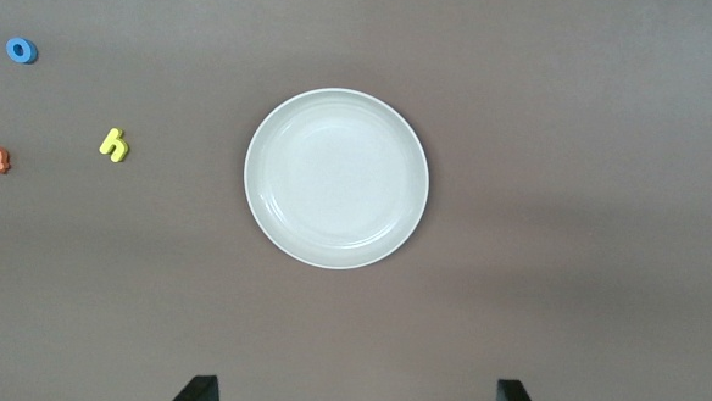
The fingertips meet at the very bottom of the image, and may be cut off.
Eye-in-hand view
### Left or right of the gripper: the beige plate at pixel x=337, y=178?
I'm going with left.

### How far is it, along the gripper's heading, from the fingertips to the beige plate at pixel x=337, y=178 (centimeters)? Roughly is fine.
38 cm forward.

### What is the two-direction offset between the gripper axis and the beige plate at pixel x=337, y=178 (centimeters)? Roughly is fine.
Move the gripper 5 cm left and 6 cm up.

